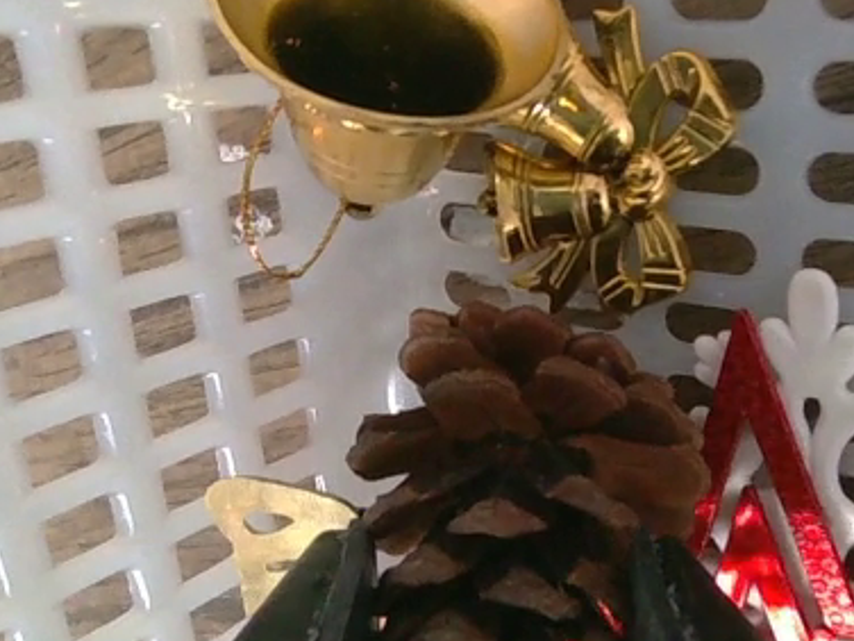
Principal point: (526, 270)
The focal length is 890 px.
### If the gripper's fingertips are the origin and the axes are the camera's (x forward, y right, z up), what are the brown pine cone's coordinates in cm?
(-0.3, -0.3, 1.0)

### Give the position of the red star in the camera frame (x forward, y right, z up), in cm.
(10.4, 3.7, -3.9)

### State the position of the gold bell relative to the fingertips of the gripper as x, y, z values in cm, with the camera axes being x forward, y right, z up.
(0.3, -1.7, 5.9)

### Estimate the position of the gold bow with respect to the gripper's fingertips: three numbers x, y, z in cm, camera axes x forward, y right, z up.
(0.8, 0.8, 4.3)

